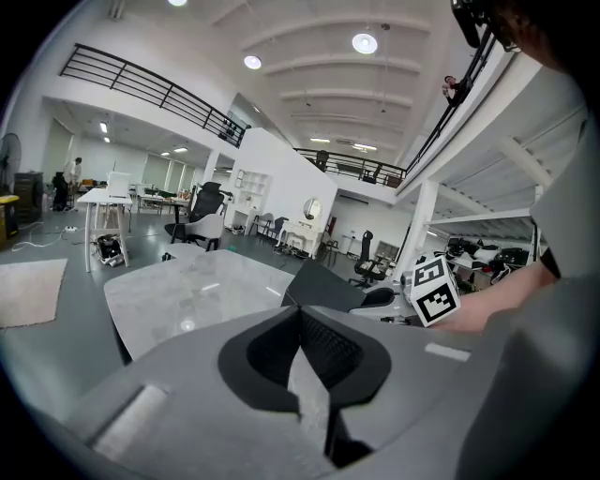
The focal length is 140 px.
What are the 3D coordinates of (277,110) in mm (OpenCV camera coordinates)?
(-1051, -6107, 5399)

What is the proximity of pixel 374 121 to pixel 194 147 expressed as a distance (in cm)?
729.7

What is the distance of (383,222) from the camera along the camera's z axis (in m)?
4.791

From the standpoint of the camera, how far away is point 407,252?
2142mm

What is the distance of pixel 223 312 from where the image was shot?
1.161ft

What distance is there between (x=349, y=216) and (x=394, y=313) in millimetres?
5360

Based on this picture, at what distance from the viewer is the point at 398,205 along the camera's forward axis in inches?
169.79

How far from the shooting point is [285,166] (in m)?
3.990

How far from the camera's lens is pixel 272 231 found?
3.928 meters

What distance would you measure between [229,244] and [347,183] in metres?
4.113

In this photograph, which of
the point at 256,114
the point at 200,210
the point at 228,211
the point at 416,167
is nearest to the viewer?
the point at 200,210

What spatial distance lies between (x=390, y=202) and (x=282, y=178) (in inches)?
141.58

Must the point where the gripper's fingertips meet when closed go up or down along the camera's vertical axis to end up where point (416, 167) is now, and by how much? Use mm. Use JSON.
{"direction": "up", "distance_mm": 1565}

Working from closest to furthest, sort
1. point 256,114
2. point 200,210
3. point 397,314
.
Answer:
1. point 397,314
2. point 200,210
3. point 256,114

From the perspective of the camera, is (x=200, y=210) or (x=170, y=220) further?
(x=170, y=220)

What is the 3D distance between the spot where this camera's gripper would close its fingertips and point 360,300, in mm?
216

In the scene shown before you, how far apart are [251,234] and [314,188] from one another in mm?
2314

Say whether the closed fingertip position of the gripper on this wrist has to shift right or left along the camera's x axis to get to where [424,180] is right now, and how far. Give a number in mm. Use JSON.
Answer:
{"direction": "right", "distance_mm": 2308}

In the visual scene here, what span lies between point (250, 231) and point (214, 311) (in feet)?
13.115

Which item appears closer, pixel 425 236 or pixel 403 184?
pixel 425 236

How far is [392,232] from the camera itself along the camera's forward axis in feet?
15.479

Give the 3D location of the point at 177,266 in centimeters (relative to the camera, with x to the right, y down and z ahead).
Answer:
(-48.4, 11.9, 45.7)

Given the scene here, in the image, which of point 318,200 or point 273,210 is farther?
point 273,210

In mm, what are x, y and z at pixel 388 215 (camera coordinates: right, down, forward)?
(3338, -816, 4726)

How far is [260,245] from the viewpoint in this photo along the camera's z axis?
357.5cm

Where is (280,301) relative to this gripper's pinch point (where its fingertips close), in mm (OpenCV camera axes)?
(-76, 190, 393)

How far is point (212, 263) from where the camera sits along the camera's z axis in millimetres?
588
